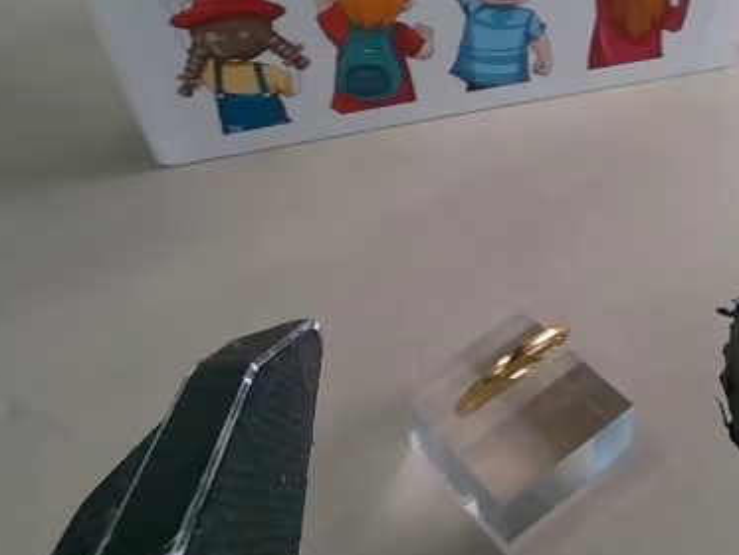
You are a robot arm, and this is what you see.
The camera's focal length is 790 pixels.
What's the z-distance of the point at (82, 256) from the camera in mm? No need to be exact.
200 mm.
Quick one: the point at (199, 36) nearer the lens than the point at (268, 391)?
No.
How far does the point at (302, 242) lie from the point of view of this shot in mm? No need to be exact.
189 mm.
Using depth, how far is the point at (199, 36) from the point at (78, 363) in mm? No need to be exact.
80 mm.
